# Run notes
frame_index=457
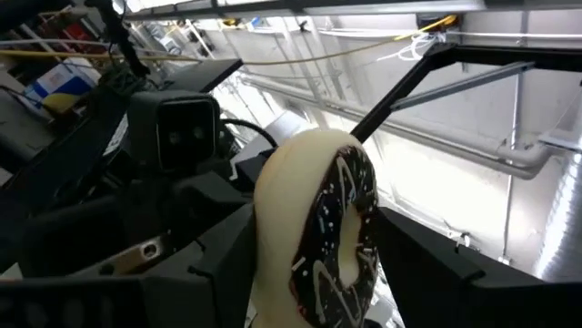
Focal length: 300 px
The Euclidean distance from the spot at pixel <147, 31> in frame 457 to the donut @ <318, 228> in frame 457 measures 454.9 centimeters.
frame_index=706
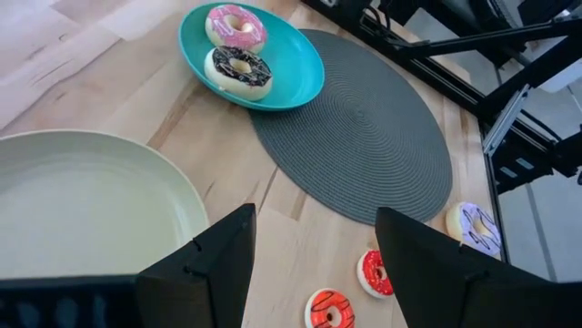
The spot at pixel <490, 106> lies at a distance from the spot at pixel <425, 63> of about 16.5 centimeters.
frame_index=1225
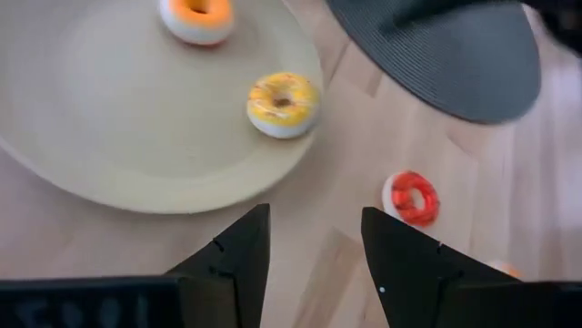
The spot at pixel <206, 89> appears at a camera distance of 20.1 centimeters.
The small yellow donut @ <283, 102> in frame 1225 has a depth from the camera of 20.3 centimeters.
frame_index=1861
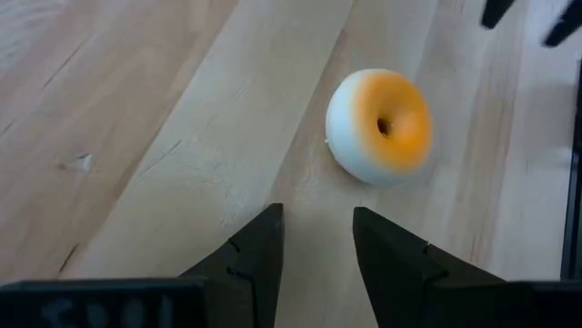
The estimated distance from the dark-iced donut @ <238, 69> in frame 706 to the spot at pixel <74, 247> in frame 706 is 22.8 centimeters.
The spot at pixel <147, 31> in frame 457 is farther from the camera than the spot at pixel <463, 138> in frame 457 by 151.0 centimeters.
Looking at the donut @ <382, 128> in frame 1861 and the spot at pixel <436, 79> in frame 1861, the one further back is the spot at pixel <436, 79> in frame 1861.
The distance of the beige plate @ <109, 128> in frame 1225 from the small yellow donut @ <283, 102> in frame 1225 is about 10.7 centimeters.
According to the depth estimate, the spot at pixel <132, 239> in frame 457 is 13.7 centimeters from the camera.
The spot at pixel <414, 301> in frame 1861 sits 6.6 centimeters from the camera.
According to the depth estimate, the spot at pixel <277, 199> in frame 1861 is 10.8 centimeters from the camera.
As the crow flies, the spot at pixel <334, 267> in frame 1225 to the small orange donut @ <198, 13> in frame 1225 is 19.5 centimeters.
